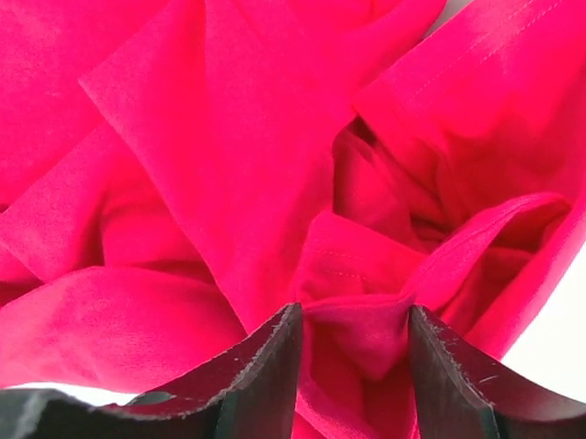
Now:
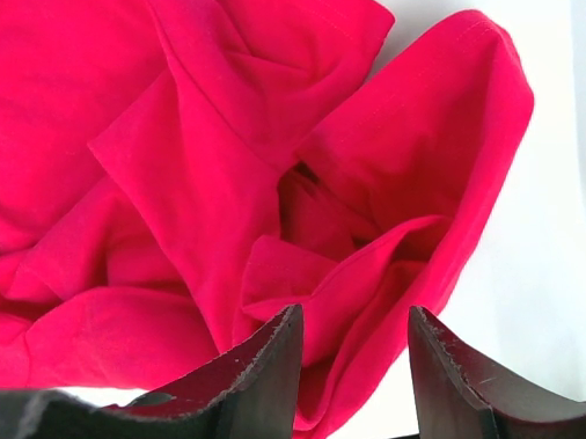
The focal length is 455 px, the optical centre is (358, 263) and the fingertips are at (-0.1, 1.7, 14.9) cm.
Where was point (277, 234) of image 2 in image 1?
[330, 209]
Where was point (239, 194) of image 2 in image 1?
[284, 154]
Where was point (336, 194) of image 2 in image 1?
[399, 160]
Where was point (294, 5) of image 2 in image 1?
out of view
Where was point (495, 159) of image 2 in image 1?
out of view
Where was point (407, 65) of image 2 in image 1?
out of view
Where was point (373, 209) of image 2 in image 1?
[440, 182]
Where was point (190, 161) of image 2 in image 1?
[220, 109]
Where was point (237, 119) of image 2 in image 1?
[288, 56]
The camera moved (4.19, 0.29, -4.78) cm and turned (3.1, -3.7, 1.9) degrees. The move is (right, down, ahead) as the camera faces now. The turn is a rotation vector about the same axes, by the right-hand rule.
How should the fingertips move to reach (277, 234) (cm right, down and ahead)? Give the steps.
In image 1: (330, 209)
Lens distortion: small
Without the rotation = (330, 209) rotated by (-3.1, 3.7, -1.9) degrees = (358, 234)
Shift in x = 358 − 277 = 81 px
Pixels from centre = 358 − 358 = 0 px
Depth = (focal length × move right − pixels from centre × move ahead) ÷ shift = (455 × 4.19 − 0 × (-4.78)) ÷ 81 = (1906.45 − 0) ÷ 81 = 1906.45 ÷ 81 = 23.5 cm
Right of the camera = (x − centre x) × depth ÷ focal length = (277 − 358) × 23.5 ÷ 455 = -4.2 cm
Down from the camera = (y − centre y) × depth ÷ focal length = (234 − 263) × 23.5 ÷ 455 = -1.5 cm
Offset = (right, down, depth) − fingertips = (-4.2, -1.5, 23.5) − (-0.1, 1.7, 14.9) = (-4.1, -3.2, 8.6) cm
Is that point where the fingertips would close? no
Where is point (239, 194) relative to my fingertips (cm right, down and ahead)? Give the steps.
In image 1: (284, 154)
Lens distortion: small
Without the rotation = (284, 154) rotated by (-3.1, 3.7, -1.9) degrees = (311, 183)
Shift in x = 311 − 239 = 72 px
Pixels from centre = 311 − 358 = -47 px
Depth = (focal length × move right − pixels from centre × move ahead) ÷ shift = (455 × 4.19 − (-47) × (-4.78)) ÷ 72 = (1906.45 − 224.66) ÷ 72 = 1681.79 ÷ 72 = 23.4 cm
Right of the camera = (x − centre x) × depth ÷ focal length = (239 − 358) × 23.4 ÷ 455 = -6.1 cm
Down from the camera = (y − centre y) × depth ÷ focal length = (194 − 263) × 23.4 ÷ 455 = -3.5 cm
Offset = (right, down, depth) − fingertips = (-6.1, -3.5, 23.4) − (-0.1, 1.7, 14.9) = (-6.0, -5.2, 8.5) cm
Is that point where the fingertips would close? no
